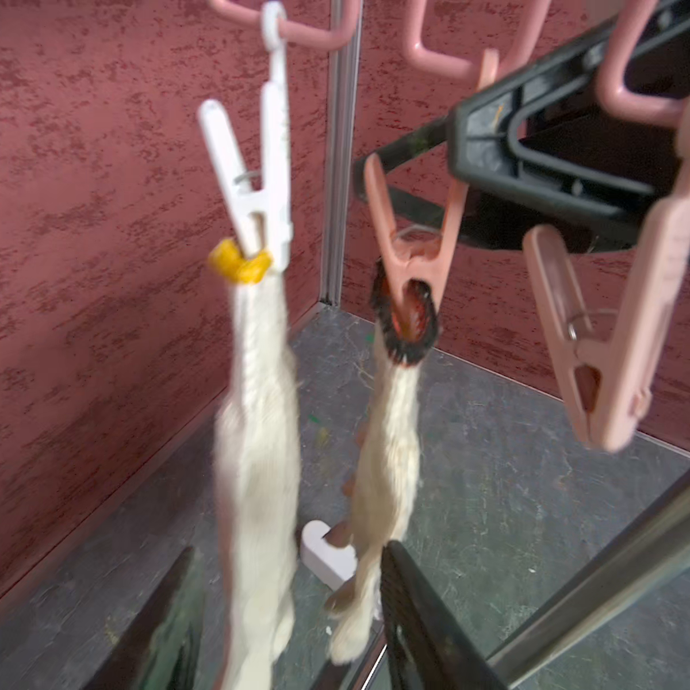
the pink clip located at (604, 372) lateral offset from jaws (m; count right as positive): 0.085
Wrist camera up/down from the tool axis toward the pink clip located at (604, 372): up
forward gap from the jaw tips along the gripper's pointing direction to the pink clip located at (604, 372) (m): 0.028
